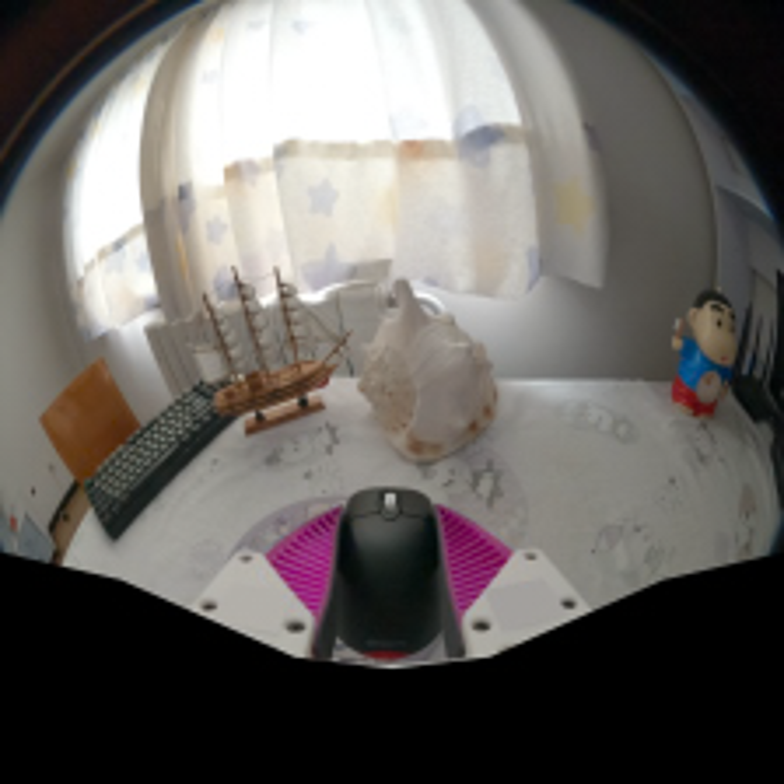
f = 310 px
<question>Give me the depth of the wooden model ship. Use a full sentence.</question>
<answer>The estimated depth of the wooden model ship from the camera is 416mm.</answer>
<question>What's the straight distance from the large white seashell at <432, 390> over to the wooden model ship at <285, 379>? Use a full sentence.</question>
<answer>In the real scene, the large white seashell at <432, 390> and the wooden model ship at <285, 379> are separated by 212mm, point to point.</answer>
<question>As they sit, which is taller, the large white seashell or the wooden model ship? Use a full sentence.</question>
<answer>The one that's taller is the wooden model ship.</answer>
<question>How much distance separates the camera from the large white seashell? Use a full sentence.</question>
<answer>From where the picture was taken, the large white seashell is about 336mm away.</answer>
